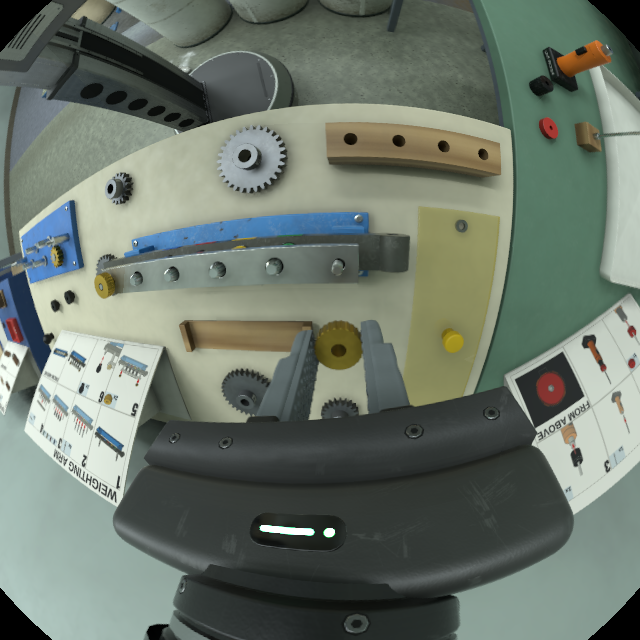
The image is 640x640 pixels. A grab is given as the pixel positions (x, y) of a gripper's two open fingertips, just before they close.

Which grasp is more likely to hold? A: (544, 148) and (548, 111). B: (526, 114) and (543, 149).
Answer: A

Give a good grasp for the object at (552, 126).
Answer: [[538, 111], [553, 146]]

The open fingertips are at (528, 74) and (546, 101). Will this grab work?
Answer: Yes

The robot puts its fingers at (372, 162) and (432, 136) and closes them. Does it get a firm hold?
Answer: No

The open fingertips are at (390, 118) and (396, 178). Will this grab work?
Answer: Yes

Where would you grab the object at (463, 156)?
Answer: [[409, 117], [425, 184]]

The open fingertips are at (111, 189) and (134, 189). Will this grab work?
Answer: Yes

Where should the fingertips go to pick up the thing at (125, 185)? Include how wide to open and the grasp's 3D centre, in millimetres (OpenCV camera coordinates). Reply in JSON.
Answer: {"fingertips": [[120, 211], [125, 166]], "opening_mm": 74, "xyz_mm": [-315, -208, 273]}

